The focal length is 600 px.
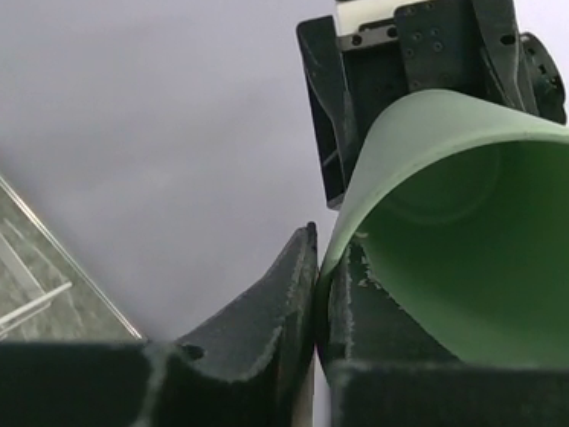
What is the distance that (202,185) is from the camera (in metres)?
0.813

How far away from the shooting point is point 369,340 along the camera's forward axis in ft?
0.270

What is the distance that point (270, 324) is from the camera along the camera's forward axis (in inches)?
3.53

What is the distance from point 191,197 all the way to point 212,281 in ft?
0.402

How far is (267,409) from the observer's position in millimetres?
57

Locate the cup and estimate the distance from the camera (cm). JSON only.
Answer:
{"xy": [540, 231], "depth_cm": 19.1}

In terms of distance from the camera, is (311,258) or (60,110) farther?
(60,110)

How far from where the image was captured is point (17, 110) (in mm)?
808

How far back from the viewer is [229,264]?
84.3 centimetres

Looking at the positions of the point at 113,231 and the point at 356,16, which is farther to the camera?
the point at 113,231

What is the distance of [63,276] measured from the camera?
2.521ft

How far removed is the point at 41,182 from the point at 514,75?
716mm

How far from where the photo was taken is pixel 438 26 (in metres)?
0.303

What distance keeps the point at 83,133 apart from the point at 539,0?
24.30 inches

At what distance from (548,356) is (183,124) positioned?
68.3cm

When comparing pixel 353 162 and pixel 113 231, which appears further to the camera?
pixel 113 231

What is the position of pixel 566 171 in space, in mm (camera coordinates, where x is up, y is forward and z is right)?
(12, 171, 85)

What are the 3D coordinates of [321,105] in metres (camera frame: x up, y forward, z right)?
(0.052, 0.283, 0.018)
